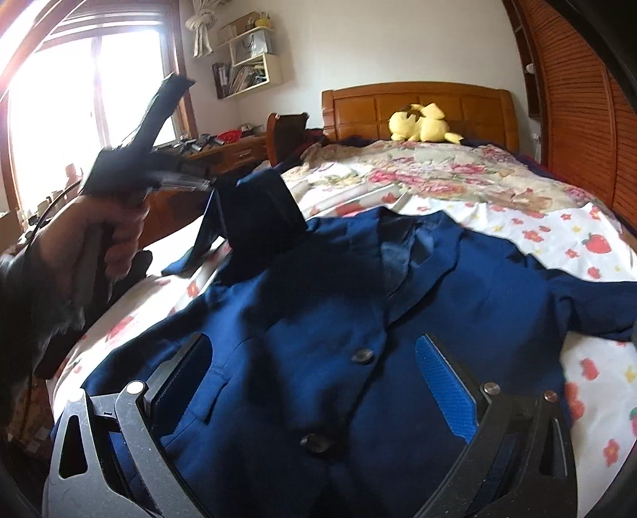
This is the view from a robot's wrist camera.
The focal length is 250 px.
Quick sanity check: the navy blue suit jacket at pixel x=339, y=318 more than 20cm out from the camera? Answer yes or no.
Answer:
yes
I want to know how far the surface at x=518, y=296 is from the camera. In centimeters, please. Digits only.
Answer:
19.9
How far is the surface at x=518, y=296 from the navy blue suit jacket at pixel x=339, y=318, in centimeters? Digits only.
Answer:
20.8
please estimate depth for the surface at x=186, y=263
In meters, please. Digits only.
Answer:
0.408
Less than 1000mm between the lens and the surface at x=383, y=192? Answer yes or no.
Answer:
yes
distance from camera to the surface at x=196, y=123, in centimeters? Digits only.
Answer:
149.2
